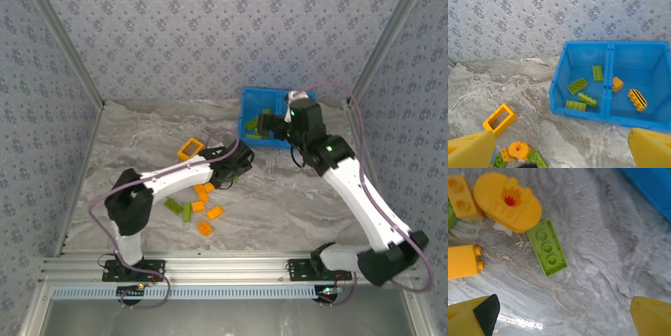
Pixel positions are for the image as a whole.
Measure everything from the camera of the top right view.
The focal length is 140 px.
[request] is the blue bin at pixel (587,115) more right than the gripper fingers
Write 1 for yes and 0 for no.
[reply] 1
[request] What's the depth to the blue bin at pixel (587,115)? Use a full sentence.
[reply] The blue bin at pixel (587,115) lies at roughly 37.3 cm from the camera.
